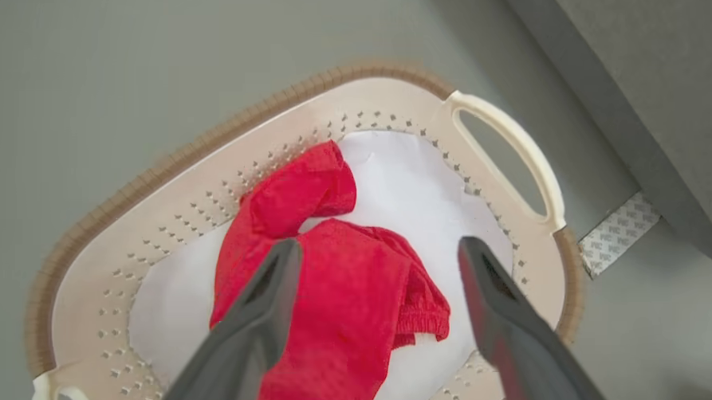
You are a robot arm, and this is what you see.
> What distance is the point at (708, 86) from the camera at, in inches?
It's 10.7 in away.
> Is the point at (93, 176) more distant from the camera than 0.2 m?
yep
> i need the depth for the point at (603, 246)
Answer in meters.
That's 0.426 m.
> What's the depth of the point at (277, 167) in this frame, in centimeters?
The depth is 31.4 cm.
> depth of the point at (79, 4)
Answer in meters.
That's 0.416 m.
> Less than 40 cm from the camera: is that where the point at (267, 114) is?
yep
